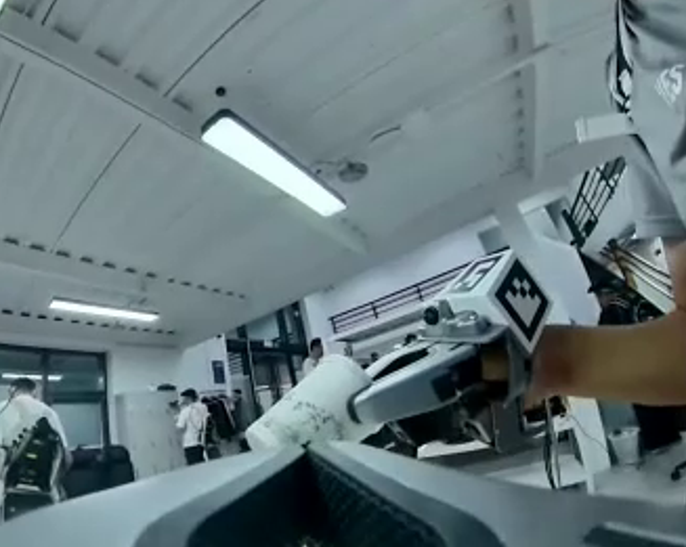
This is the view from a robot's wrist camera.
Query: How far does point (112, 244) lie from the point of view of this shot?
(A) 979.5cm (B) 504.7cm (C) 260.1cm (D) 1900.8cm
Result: C
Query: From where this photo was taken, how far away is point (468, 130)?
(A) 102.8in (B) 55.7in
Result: A
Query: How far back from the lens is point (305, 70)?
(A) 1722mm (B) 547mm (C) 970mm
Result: A
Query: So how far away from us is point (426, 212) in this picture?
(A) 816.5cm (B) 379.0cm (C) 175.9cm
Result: B
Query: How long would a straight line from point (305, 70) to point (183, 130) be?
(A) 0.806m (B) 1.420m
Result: A
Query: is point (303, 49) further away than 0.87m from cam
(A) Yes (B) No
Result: A
